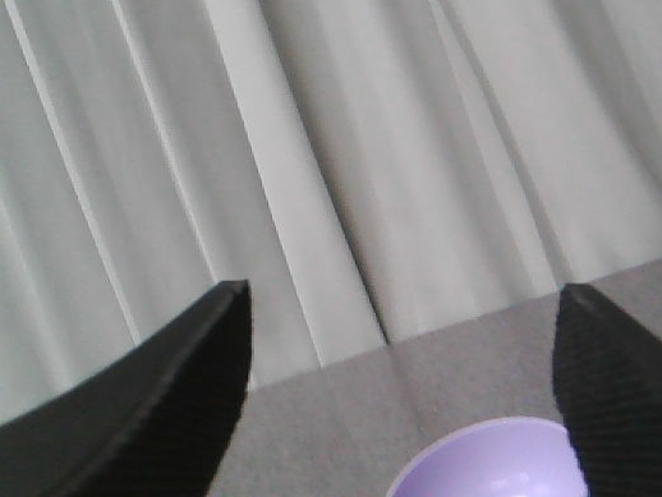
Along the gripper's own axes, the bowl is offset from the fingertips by 7.6 cm to the right, 26.3 cm down and 23.3 cm forward.
